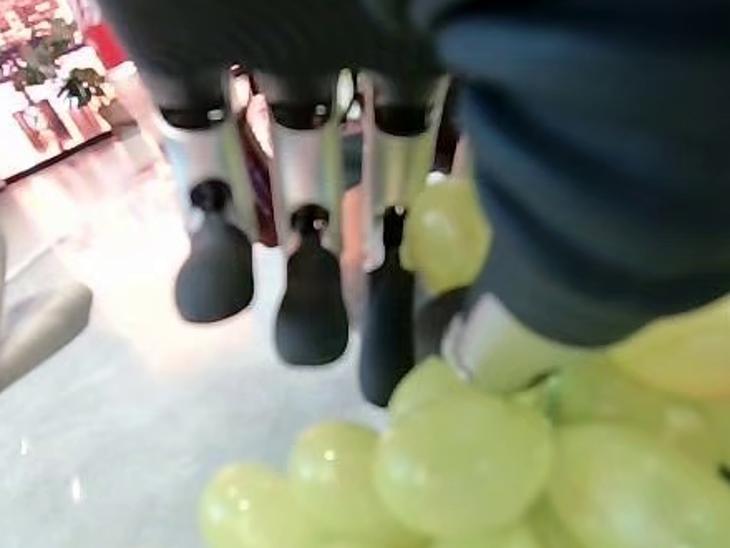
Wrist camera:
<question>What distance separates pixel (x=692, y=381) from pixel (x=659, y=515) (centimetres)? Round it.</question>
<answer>Looks like 3cm.</answer>
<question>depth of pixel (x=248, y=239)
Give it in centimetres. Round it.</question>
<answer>It's 12cm away.</answer>
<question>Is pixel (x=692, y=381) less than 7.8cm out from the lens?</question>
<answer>No</answer>
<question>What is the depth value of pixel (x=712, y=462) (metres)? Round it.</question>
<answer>Depth: 0.10m.</answer>
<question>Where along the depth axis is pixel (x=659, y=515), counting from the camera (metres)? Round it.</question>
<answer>I'd estimate 0.08m.</answer>
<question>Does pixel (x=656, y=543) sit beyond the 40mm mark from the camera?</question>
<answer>Yes</answer>
